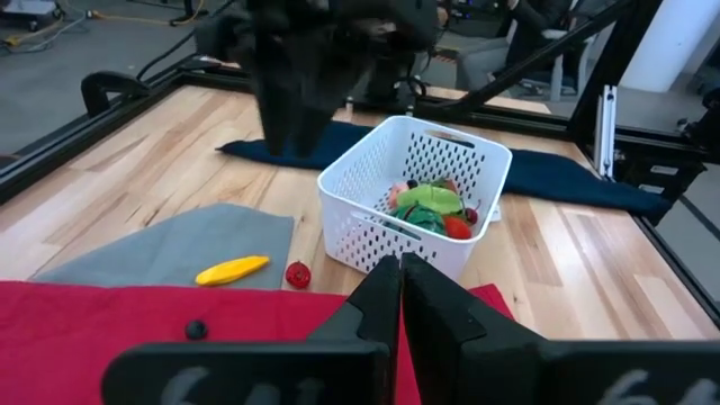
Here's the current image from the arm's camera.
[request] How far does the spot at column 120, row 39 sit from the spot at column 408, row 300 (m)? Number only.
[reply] 4.184
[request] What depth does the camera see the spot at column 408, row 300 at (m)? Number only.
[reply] 0.088
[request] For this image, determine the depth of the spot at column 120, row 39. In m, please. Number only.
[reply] 3.284
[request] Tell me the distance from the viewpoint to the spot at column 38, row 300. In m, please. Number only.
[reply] 0.271
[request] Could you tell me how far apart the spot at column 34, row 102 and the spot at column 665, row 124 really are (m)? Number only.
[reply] 4.621
